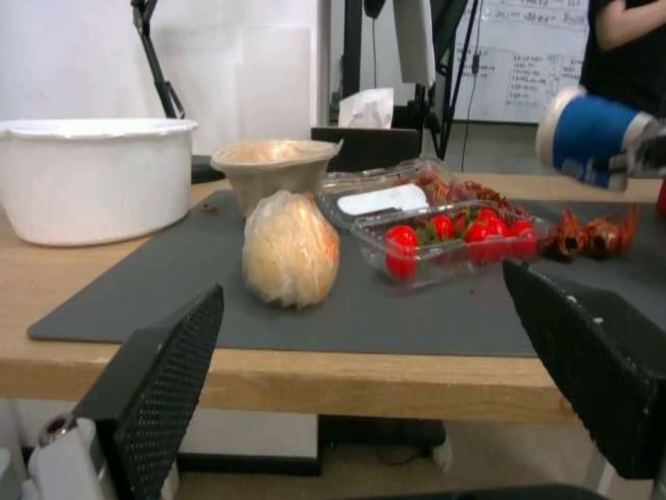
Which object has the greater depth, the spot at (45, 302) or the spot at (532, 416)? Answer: the spot at (45, 302)
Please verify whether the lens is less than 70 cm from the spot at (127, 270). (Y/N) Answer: Y
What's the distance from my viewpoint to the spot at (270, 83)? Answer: 74.0 cm
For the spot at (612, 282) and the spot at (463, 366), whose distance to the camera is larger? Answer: the spot at (612, 282)
